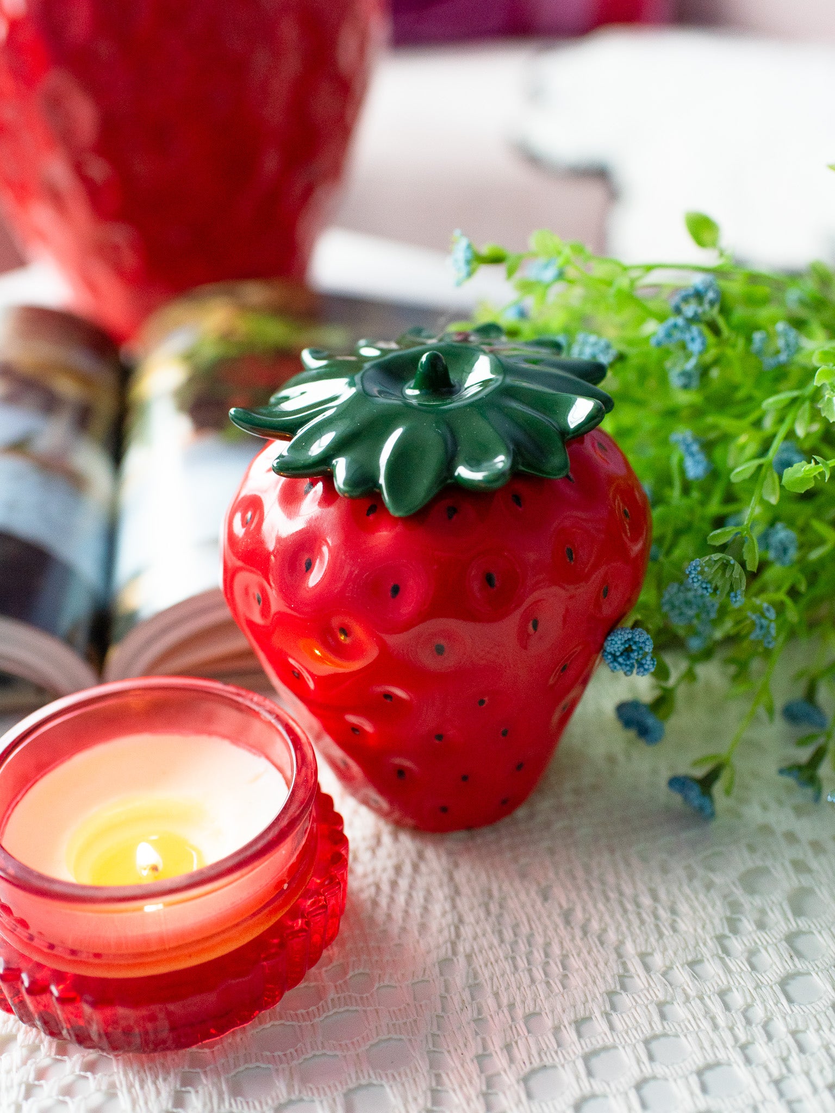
Compute the depth of the green ceramic leaf lid in camera coordinates. Reply in plain English.

Looking through the camera, the green ceramic leaf lid is about 16.7 inches away.

Could you tell me whether the strawberry-shaped ceramic jar at pixel (437, 561) would fit into a gap 6 inches wide? Answer yes or no.

Yes

Guess the length of the green ceramic leaf lid. Reply in plain English.

The object referred to as the green ceramic leaf lid is roughly 3.9 inches long.

